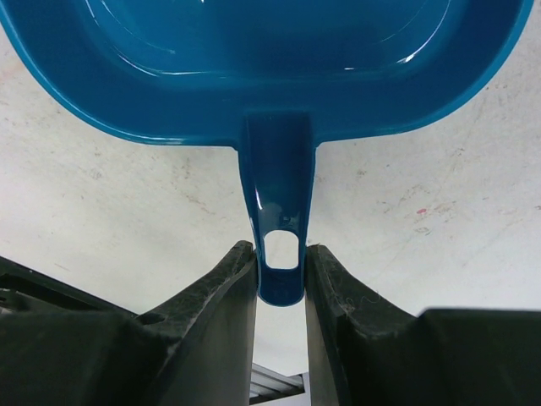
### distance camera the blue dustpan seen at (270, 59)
roughly 104 millimetres

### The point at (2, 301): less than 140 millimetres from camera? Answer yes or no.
no

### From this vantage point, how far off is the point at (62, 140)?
roughly 150 millimetres

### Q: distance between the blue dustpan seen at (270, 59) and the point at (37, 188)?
roughly 128 millimetres

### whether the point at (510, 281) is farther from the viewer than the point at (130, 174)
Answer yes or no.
yes

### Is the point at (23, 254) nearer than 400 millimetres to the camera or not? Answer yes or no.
yes

